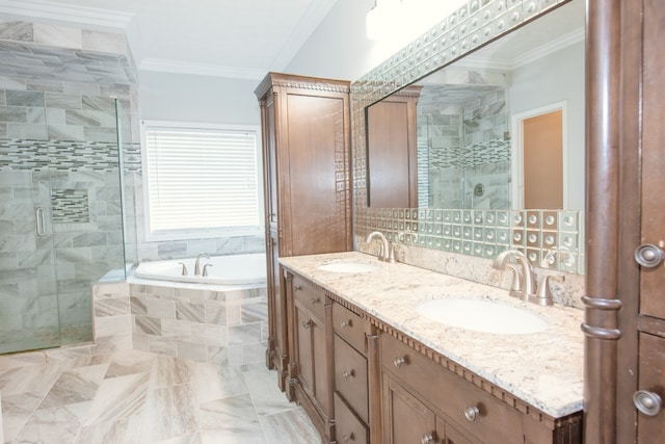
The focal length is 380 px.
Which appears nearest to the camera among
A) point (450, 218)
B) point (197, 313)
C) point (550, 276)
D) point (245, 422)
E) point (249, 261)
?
point (550, 276)

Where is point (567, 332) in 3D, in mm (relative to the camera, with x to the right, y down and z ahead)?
(583, 273, 939)

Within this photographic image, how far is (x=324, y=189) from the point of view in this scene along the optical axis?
2473 mm

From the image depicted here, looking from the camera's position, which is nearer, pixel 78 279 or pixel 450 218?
pixel 450 218

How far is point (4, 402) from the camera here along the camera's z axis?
2.36 metres

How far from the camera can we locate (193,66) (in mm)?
3910

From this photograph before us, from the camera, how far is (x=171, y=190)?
399 centimetres

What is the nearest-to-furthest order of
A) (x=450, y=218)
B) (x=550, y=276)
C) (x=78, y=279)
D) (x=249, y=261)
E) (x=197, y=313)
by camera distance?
1. (x=550, y=276)
2. (x=450, y=218)
3. (x=197, y=313)
4. (x=78, y=279)
5. (x=249, y=261)

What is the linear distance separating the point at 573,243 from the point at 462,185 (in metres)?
0.54

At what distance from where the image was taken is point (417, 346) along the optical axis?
99cm

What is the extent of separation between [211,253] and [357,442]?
3064mm

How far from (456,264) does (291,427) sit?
1.27 m

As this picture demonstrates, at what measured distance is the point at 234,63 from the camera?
156 inches

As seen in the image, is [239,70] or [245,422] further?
[239,70]

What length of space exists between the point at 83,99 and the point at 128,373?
2.46 meters

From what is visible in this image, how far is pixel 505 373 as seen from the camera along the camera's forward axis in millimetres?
725

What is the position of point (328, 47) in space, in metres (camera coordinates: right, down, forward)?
(-0.03, -1.33, 2.88)

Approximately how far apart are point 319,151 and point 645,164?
6.63 ft

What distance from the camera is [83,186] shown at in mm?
3494

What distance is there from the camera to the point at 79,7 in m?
2.79

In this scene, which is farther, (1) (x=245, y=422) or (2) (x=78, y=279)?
(2) (x=78, y=279)

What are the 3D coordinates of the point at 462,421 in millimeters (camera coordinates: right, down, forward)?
(293, 448, 851)

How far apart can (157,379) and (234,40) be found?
2857 millimetres
